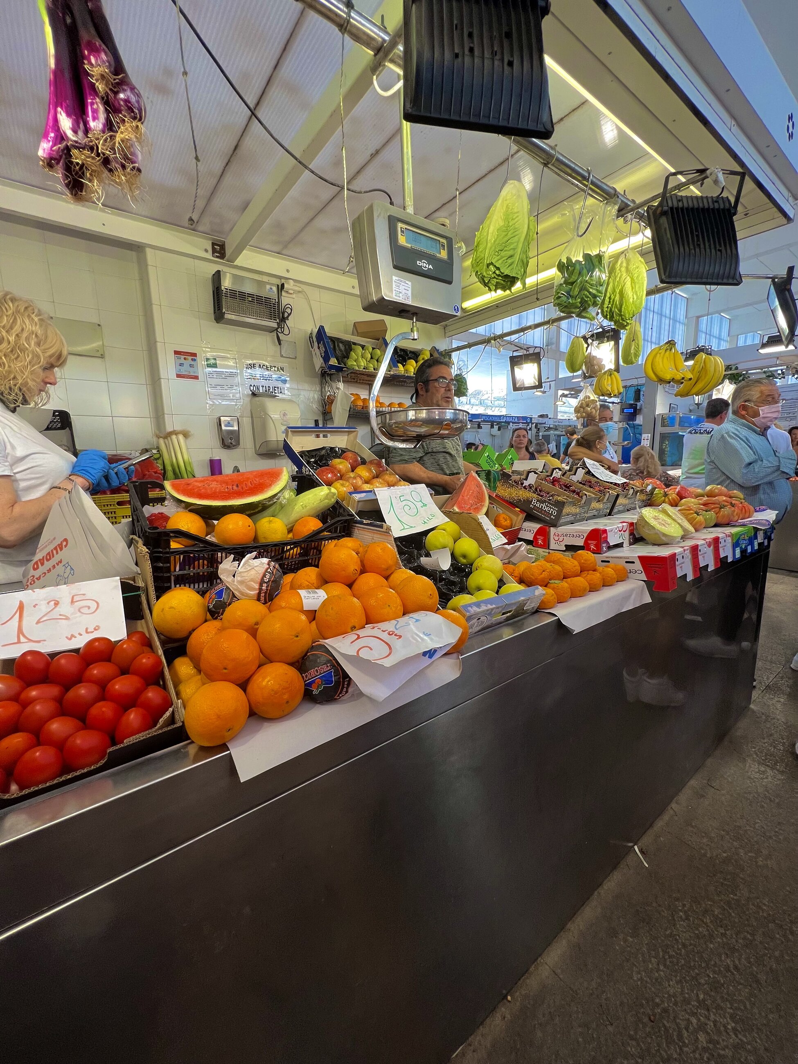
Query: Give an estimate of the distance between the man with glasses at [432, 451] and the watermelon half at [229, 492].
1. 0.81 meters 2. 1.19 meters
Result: 2.
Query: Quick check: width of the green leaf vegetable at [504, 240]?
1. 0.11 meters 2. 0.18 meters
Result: 2.
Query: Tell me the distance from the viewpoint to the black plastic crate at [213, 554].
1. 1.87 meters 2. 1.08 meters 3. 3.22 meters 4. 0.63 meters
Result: 2.
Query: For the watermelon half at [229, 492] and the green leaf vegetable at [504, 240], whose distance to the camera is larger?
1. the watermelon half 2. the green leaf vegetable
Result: 2.
